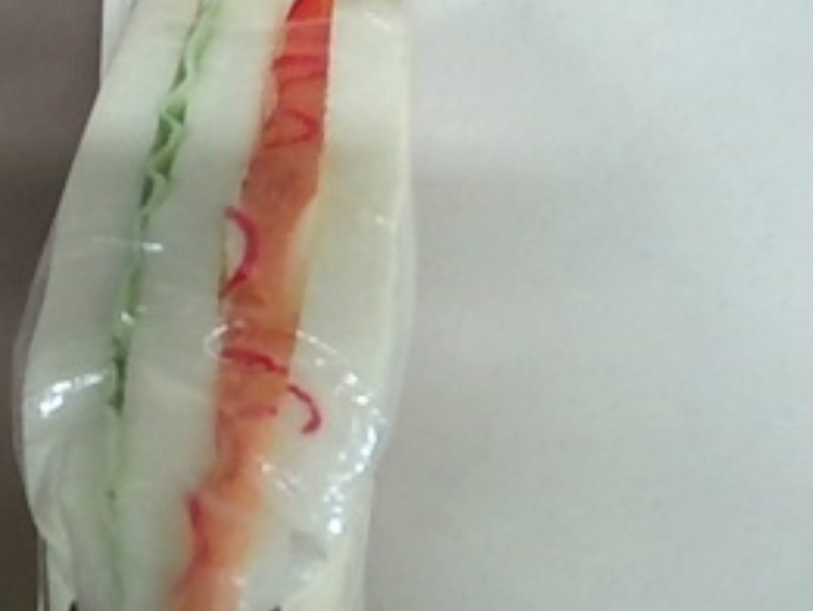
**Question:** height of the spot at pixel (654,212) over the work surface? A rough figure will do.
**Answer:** ~0 cm

